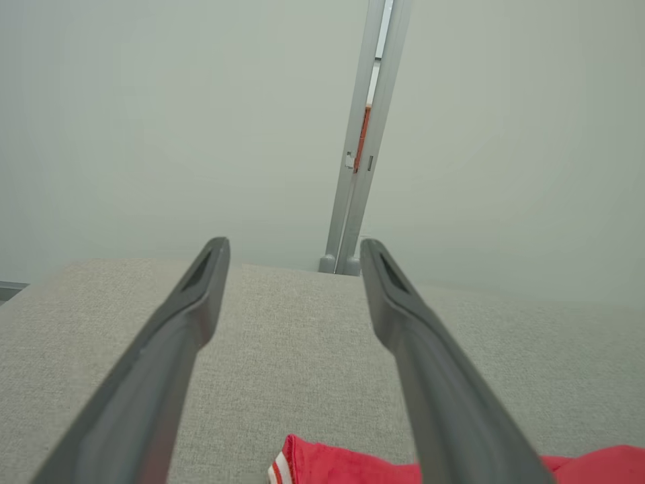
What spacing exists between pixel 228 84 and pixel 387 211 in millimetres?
466

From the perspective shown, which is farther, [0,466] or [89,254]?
[89,254]

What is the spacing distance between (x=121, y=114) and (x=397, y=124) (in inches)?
23.76

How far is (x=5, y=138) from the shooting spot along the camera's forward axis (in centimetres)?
63.3

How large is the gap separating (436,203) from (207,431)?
2.355 ft

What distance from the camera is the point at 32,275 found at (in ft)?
2.552

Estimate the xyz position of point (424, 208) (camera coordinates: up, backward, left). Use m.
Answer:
(0.083, -0.827, -0.247)

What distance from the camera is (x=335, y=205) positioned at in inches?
31.72

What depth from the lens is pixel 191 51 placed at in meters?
0.623

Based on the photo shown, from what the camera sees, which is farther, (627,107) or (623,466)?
(627,107)

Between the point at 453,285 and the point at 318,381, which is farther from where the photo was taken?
the point at 453,285

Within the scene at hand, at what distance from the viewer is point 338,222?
82.7 centimetres

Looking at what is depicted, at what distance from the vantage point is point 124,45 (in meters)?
0.598

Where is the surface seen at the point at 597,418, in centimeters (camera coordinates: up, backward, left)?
(-17.3, -34.3, -27.0)

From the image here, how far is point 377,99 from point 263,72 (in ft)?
0.819

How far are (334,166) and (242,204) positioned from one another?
234 mm

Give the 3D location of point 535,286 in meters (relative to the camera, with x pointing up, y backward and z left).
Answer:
(-0.120, -0.960, -0.580)

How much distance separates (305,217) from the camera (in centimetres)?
81.0

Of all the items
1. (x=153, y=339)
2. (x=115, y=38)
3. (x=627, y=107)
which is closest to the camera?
(x=153, y=339)

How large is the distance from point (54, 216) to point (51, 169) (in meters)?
0.118

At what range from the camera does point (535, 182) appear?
82.3cm

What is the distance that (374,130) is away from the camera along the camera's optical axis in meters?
0.736

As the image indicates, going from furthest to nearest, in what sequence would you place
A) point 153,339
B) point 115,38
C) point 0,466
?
point 115,38
point 0,466
point 153,339
